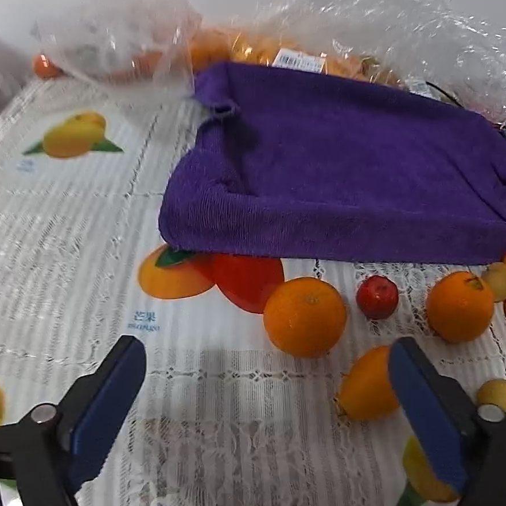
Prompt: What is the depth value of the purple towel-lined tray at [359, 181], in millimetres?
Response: 271

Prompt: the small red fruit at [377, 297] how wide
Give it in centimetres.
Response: 2.5

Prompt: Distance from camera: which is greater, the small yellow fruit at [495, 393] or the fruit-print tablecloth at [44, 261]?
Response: fruit-print tablecloth

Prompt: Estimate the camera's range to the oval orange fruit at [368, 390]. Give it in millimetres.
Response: 142

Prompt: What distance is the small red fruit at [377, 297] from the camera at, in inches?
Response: 7.3

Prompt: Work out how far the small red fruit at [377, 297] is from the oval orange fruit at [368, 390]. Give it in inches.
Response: 2.3

